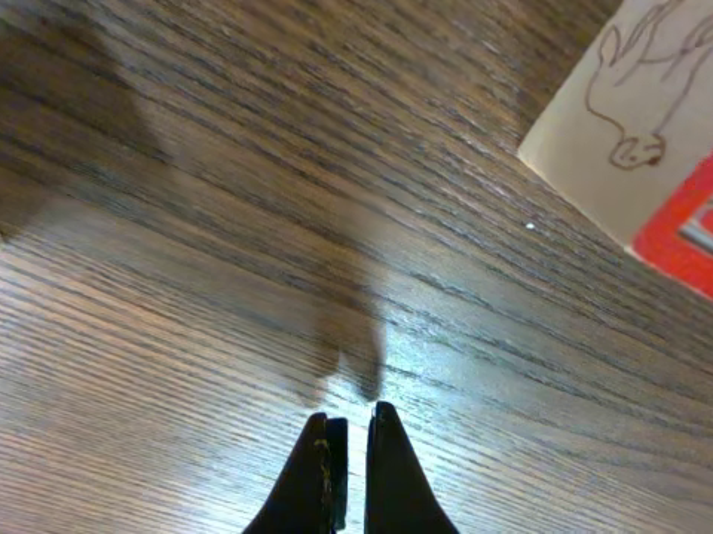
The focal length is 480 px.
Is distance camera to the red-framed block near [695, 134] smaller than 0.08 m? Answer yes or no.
yes

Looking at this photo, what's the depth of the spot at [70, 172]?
0.072 m

